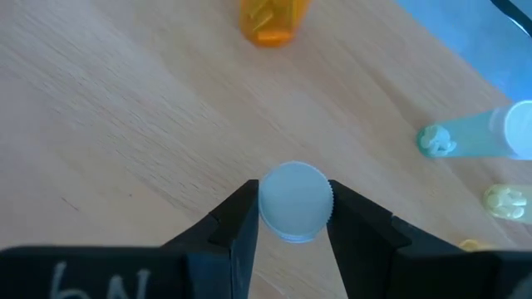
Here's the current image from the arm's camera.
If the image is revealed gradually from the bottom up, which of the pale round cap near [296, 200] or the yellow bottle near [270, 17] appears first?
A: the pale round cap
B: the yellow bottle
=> A
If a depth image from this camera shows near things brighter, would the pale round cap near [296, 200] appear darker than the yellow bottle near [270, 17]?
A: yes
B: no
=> B
